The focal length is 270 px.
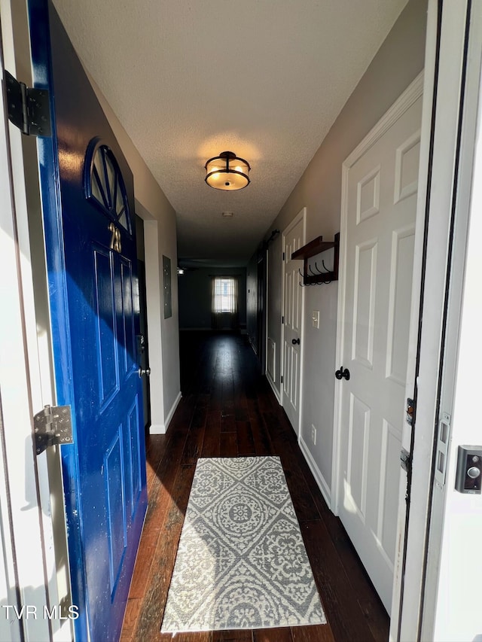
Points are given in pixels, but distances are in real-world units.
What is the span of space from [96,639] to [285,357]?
256 centimetres

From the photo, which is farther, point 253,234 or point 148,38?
point 253,234

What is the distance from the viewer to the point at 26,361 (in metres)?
0.67

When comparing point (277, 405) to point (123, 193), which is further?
point (277, 405)

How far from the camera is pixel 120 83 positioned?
51.8 inches

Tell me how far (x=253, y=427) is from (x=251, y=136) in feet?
8.39

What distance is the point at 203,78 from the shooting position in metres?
1.29

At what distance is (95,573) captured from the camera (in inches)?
34.4

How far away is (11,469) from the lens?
0.62 meters

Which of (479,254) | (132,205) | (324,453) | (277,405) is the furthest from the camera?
(277,405)

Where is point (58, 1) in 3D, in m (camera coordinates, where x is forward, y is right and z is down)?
(0.95, -0.65, -1.14)

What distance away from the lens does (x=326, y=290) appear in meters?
1.80

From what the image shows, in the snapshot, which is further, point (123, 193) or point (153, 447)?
point (153, 447)

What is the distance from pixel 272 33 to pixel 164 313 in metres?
2.24

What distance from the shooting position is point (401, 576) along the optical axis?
2.33 ft

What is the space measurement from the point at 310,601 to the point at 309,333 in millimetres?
1539

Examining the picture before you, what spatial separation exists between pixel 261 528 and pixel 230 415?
1.53 m

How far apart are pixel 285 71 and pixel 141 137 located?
1.02 m

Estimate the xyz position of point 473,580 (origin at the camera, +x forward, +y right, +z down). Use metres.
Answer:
(0.57, 0.50, 0.56)

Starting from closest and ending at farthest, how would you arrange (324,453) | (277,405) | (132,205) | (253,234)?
(132,205), (324,453), (277,405), (253,234)

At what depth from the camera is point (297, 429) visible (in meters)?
2.55

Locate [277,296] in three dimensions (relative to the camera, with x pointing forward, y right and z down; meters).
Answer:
(3.61, 0.50, -0.34)

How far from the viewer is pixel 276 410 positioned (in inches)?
126
